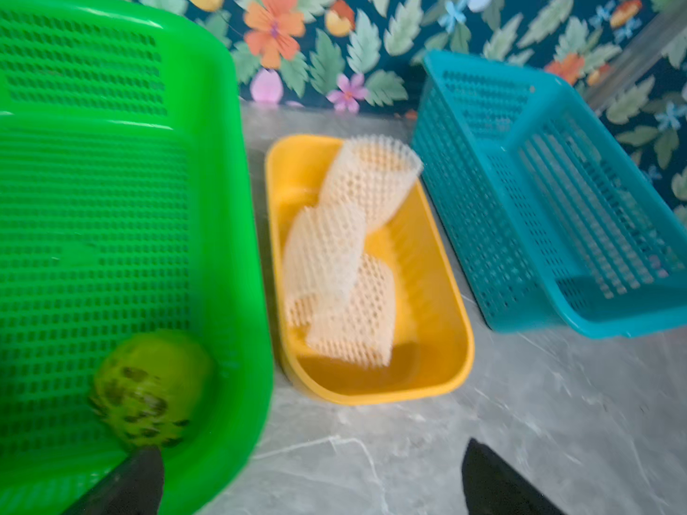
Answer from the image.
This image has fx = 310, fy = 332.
**Question:** where's the bright green perforated basket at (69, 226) from the tool tip, lateral vertical and depth
I need it in millimeters. Answer in JSON. Use signs: + is right and down and forward.
**Answer:** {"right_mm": -217, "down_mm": -5, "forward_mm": 203}

**Question:** How far off is the bare green custard apple at (150, 380) from the hand's fingertips? I need it in millimeters. Answer in JSON.
**Answer:** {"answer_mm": 120}

**Question:** Distance the end effector must still advance to draw even with the yellow tray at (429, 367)? I need it in millimeters. Answer in JSON.
**Answer:** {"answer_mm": 159}

**Question:** left or right for the yellow tray
Answer in JSON.
**Answer:** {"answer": "right"}

